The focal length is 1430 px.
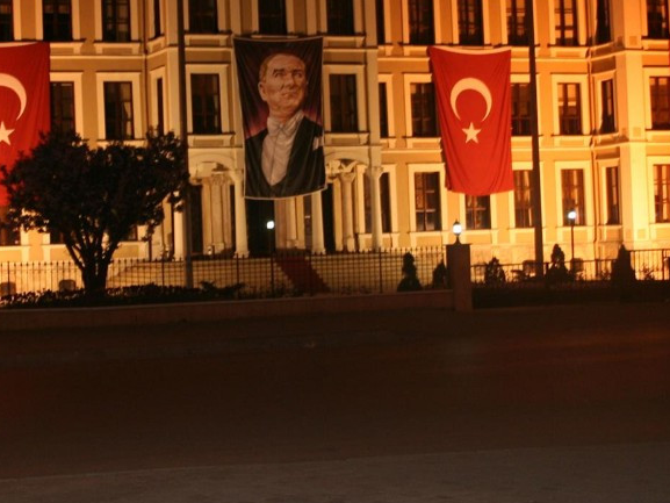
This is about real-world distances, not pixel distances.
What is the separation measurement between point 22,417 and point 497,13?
4053 centimetres

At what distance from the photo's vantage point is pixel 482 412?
1570 centimetres

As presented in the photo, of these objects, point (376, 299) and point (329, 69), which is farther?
point (329, 69)

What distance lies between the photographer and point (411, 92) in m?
53.9

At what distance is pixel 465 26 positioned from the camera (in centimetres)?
5405

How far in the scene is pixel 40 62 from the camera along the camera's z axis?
4419cm

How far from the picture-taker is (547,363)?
21684 millimetres

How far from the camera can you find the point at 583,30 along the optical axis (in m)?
55.3

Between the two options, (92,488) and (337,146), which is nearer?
(92,488)

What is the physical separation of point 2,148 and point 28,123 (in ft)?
3.78

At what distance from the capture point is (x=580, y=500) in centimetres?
1020

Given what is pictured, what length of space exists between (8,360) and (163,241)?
23.9 meters

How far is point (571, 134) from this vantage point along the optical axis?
182 feet

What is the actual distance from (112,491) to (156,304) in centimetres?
2145

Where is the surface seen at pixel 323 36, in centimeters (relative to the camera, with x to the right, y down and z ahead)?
(-38, -704, 4676)

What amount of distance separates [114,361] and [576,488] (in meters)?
15.3

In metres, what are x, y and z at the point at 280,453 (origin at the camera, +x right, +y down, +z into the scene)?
(-0.50, 1.82, 12.99)

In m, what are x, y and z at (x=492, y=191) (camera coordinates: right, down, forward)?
(5.18, -2.00, 47.59)

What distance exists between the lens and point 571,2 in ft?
182

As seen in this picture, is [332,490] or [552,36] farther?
[552,36]

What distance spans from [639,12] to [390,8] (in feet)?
30.1

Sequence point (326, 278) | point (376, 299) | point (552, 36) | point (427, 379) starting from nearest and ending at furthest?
point (427, 379) → point (376, 299) → point (326, 278) → point (552, 36)

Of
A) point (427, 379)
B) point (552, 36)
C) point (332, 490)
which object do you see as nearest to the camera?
point (332, 490)
